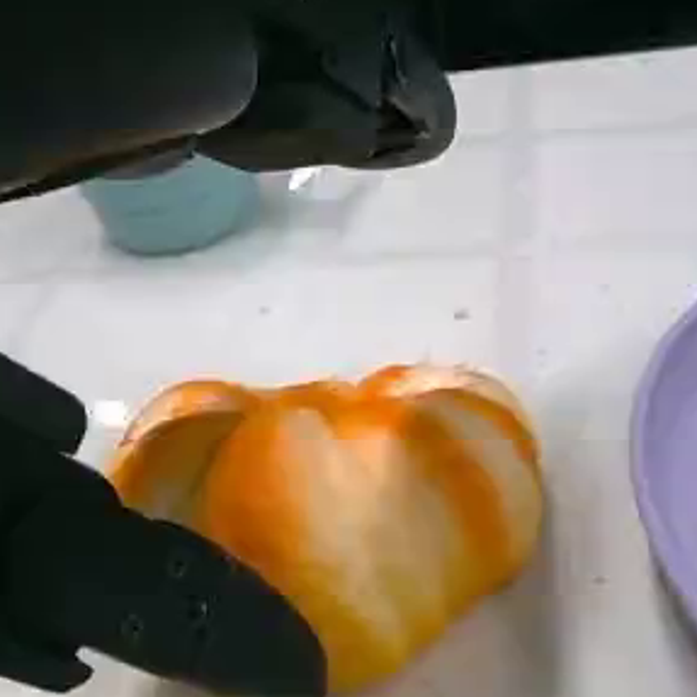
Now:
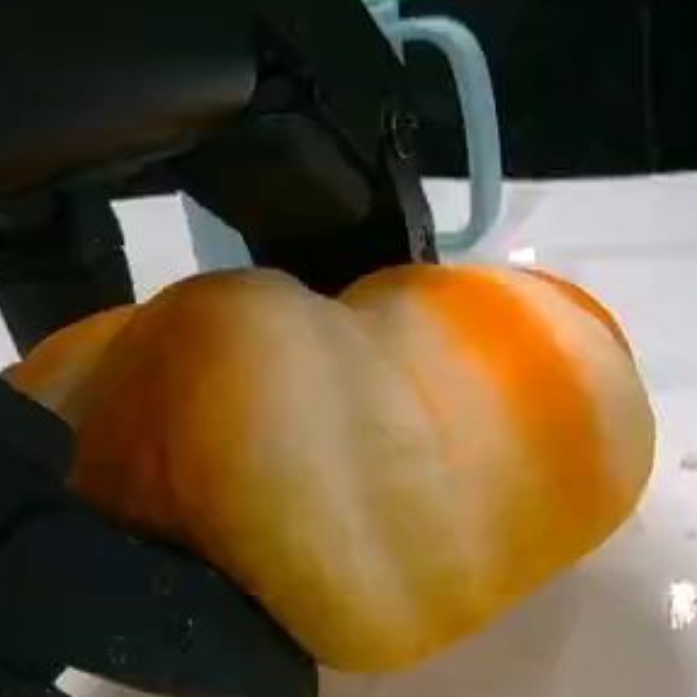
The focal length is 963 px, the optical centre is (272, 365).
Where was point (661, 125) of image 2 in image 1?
[450, 8]
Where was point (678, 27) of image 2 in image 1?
out of view
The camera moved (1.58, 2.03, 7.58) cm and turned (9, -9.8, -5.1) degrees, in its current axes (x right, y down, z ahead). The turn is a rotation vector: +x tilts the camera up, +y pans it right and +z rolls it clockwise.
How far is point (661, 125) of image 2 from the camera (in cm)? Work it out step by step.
Match in image 1: (450, 8)
Lens distortion: small
With the camera's turn undone = (450, 8) rotated by (-9, 9.8, 5.1) degrees = (641, 183)
Shift in y = 183 − 125 = 58 px
Pixels from centre = 183 − 365 = -182 px
Depth = (focal length × move down − pixels from centre × move ahead) / shift = (963 × 2.03 − (-182) × 7.58) / 58 = (1954.89 − (-1379.56)) / 58 = 3334.45 / 58 = 57.5 cm
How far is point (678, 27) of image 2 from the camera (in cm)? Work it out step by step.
Match in image 1: out of view, so can't triangulate
Estimated depth ≈ 56.2 cm
